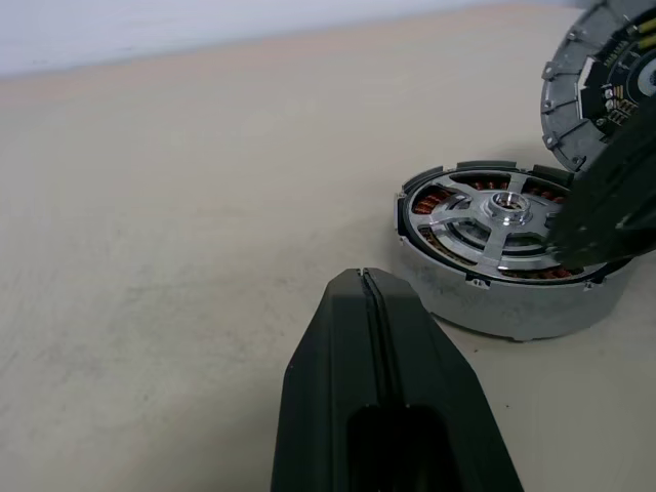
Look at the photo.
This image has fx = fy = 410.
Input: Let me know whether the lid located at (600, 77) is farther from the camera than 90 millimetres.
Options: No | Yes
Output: Yes
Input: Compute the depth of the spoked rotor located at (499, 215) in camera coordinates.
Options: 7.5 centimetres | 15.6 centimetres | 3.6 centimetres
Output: 15.6 centimetres
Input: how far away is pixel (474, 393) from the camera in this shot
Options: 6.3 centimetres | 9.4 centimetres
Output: 6.3 centimetres
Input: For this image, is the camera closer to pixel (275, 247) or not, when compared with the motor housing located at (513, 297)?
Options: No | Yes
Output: No
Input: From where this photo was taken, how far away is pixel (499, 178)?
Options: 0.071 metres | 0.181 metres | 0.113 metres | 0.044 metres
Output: 0.181 metres
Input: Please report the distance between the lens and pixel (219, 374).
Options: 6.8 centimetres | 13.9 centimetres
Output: 13.9 centimetres
